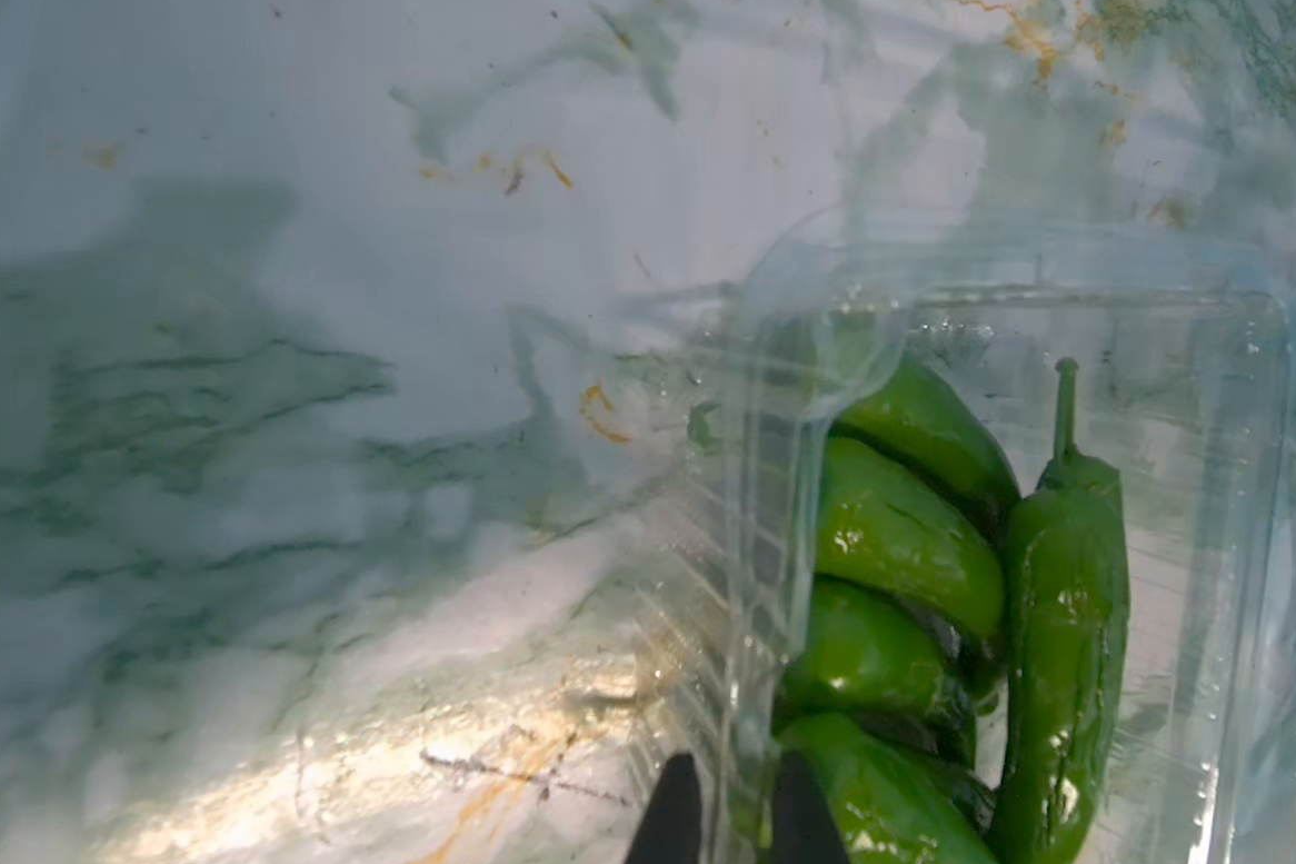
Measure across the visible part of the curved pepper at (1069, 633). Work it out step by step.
Physical size ≈ 2.3 cm
Opposite edges: (1008, 630), (1126, 637)
Apparent size = sqrt((1126 - 1008)^2 + (637 - 630)^2) = 118 px
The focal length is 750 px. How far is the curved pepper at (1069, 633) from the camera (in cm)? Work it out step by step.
Depth = focal length * physical size / apparent size = 750 * 2.3 / 118 = 14.6 cm
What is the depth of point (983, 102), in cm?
17.6
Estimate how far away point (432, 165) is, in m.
0.113
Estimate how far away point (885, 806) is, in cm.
12.0
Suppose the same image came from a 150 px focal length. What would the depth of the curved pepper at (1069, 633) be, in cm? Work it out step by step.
Depth = focal length * physical size / apparent size = 150 * 2.3 / 118 = 2.9 cm
